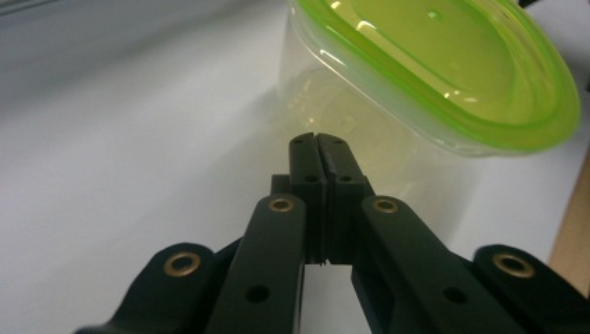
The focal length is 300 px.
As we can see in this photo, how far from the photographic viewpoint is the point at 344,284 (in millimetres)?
114

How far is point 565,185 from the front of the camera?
0.601 feet

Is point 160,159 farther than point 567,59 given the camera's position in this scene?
No

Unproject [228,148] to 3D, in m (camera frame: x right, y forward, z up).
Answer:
(-0.027, 0.125, 0.008)

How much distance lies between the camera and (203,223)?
0.109 m

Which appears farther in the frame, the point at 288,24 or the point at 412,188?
the point at 288,24

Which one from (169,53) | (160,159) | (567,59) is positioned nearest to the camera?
(160,159)

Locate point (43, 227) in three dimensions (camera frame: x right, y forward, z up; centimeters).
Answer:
(-7.8, 9.3, -1.9)

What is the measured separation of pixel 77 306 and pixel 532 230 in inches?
7.96

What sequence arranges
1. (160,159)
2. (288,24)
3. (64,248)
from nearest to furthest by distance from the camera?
(64,248) < (160,159) < (288,24)

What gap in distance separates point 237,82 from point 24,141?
8.2 centimetres

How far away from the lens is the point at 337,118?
14.4cm

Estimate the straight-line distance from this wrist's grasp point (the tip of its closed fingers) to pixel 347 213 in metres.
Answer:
0.031

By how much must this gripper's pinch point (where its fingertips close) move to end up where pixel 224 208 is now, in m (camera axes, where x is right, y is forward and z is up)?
(-0.037, 0.001, -0.009)

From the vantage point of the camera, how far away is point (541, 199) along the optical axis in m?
0.171

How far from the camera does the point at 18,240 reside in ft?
0.295

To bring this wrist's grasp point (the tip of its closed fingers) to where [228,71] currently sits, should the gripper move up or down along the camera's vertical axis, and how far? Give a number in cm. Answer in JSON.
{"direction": "up", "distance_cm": 5.2}

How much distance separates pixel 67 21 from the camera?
0.419 ft

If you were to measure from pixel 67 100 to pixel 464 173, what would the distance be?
0.186 metres

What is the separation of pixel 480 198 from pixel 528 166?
2.05 inches

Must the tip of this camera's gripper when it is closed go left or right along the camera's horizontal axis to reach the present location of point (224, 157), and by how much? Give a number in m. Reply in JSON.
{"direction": "left", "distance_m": 0.039}

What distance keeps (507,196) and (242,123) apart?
0.147m

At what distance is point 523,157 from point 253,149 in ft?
0.541

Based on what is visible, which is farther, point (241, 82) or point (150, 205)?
point (241, 82)

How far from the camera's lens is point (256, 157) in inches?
4.99

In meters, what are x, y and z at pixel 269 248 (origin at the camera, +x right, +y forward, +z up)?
(-0.005, 0.060, -0.016)

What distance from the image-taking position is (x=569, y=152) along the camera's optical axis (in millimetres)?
200
